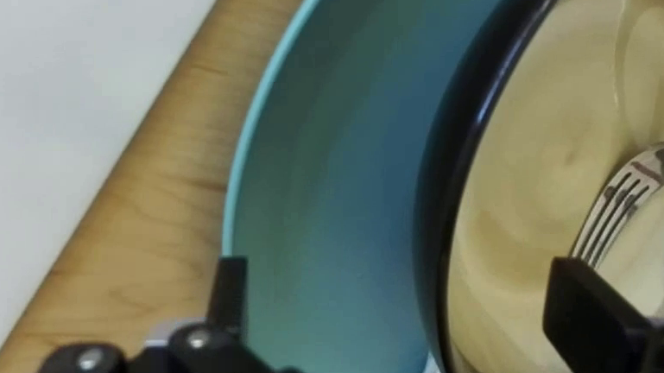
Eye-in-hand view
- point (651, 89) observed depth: 0.257 m
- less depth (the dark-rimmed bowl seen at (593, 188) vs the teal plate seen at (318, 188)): the teal plate
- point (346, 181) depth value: 0.227 m
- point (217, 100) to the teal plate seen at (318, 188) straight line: 0.050 m
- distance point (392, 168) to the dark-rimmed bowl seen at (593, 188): 0.088 m
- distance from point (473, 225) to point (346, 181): 0.053 m
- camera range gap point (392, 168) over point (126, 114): 0.052 m
